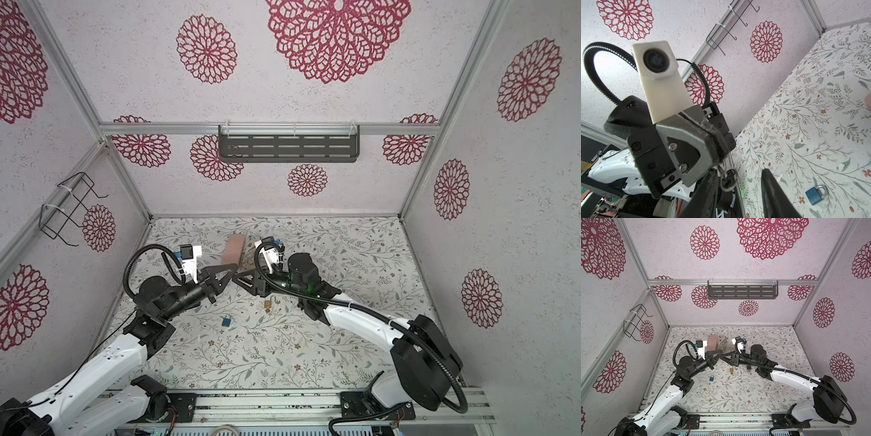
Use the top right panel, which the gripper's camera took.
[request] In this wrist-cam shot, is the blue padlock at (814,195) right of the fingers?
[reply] Yes
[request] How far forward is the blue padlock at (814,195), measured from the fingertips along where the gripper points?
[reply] 0.090 metres
